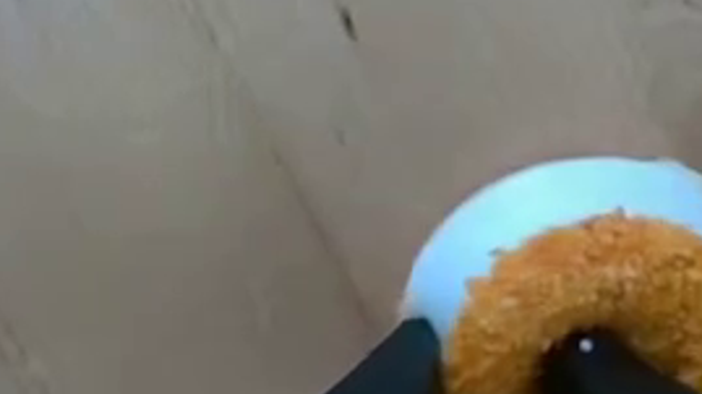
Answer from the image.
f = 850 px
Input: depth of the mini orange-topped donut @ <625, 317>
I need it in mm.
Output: 88 mm
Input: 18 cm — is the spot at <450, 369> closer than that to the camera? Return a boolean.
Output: true
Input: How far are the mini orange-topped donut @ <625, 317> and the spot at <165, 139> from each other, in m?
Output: 0.058 m
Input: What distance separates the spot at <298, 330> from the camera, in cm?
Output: 11.1 cm
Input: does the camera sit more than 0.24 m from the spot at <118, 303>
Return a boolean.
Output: false
